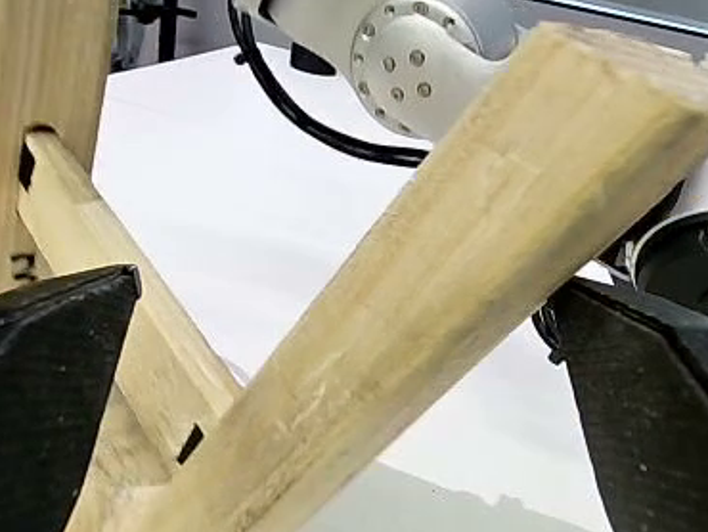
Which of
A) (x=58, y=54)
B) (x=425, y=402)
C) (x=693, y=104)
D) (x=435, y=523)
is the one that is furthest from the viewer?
(x=435, y=523)

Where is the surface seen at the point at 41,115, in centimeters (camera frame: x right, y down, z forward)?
(-9.7, -4.7, 17.9)

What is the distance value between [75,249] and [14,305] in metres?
0.095

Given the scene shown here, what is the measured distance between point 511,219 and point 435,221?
0.011 m

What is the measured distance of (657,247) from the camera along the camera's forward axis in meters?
0.219

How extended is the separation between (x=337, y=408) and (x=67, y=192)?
11.8 cm

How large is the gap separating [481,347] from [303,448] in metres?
0.035

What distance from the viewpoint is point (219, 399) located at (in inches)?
5.11

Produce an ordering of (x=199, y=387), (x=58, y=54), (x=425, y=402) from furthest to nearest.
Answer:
1. (x=58, y=54)
2. (x=199, y=387)
3. (x=425, y=402)

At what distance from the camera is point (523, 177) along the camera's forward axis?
7.4 centimetres

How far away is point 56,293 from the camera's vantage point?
0.262 ft

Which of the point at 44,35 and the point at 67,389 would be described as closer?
the point at 67,389

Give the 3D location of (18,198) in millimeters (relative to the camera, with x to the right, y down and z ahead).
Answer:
(-108, -22, 186)

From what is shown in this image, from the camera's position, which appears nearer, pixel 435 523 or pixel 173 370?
pixel 173 370

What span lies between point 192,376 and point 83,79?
0.356ft

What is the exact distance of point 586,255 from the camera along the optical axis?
0.076m

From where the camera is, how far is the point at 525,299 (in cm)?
7.9

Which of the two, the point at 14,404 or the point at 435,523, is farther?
the point at 435,523

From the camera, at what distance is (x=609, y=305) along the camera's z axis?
3.29 inches

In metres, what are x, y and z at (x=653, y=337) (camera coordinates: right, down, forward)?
(0.037, 0.009, 0.072)

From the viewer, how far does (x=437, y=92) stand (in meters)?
0.223

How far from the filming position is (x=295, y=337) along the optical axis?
9.9cm
